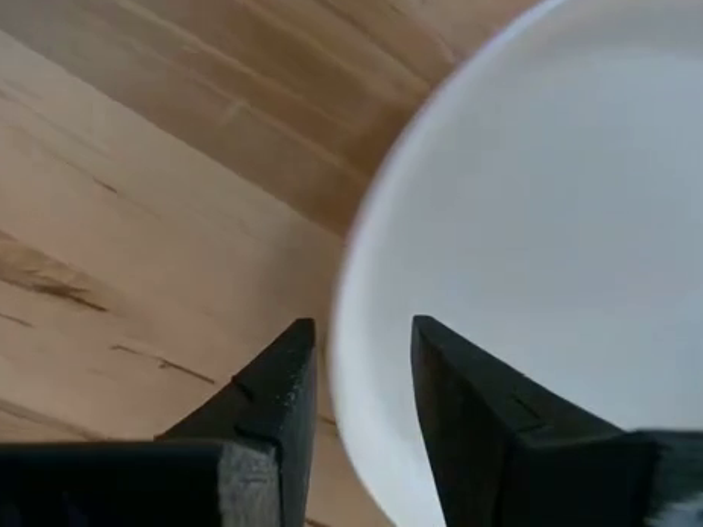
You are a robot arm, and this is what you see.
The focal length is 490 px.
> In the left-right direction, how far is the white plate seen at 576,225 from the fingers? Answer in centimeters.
6.0 right
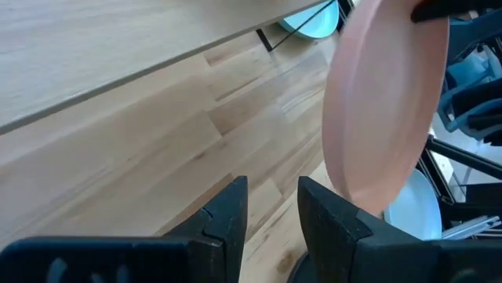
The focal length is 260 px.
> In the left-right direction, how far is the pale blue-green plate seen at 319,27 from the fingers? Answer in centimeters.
11.0 right
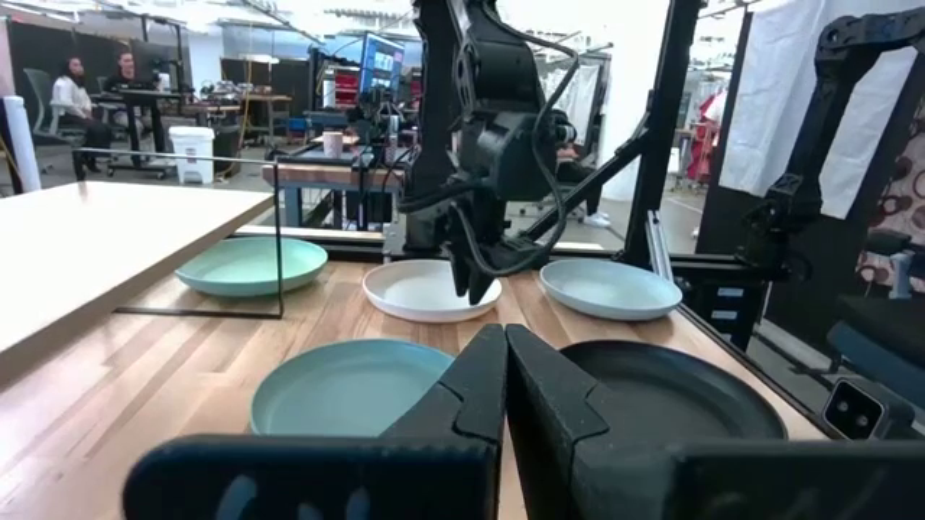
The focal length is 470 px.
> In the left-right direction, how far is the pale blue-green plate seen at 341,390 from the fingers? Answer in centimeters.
12.3 left
